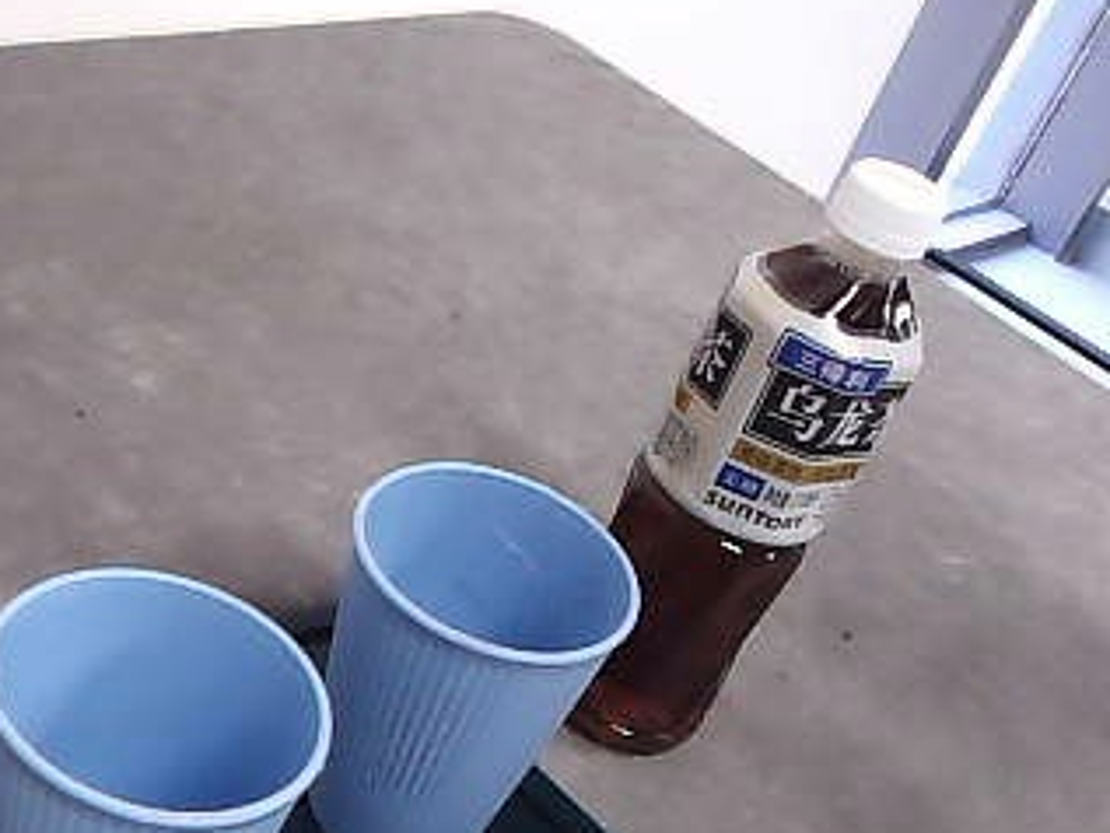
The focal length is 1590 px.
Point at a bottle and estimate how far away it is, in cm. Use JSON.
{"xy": [807, 362], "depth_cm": 46.8}
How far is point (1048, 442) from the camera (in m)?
0.87
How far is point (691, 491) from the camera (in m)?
0.51
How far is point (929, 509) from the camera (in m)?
0.78
